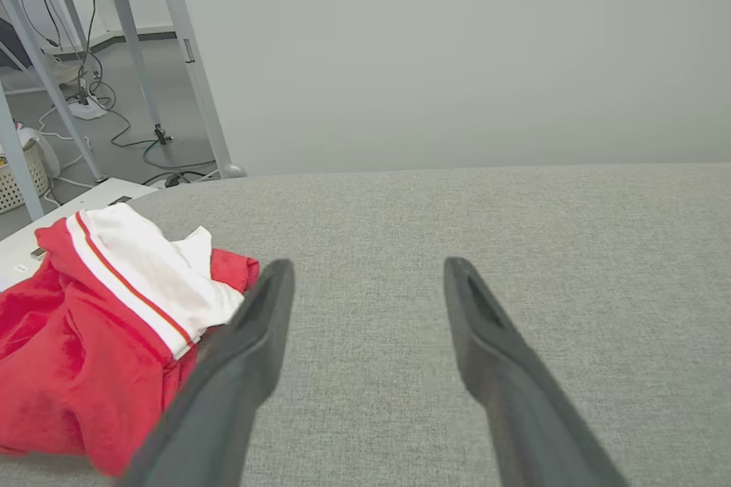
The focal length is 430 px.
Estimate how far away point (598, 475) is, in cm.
5.6
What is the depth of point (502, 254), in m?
0.300
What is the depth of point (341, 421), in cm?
21.7
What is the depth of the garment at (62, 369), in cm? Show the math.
Physical span ≈ 13.8 cm
Endpoints: (4, 453), (161, 231)
Span in pixels = √((161 − 4)² + (453 − 231)²) = 272 px
Depth = focal length × physical span ÷ span in pixels = 430 × 13.8 ÷ 272 = 21.8 cm
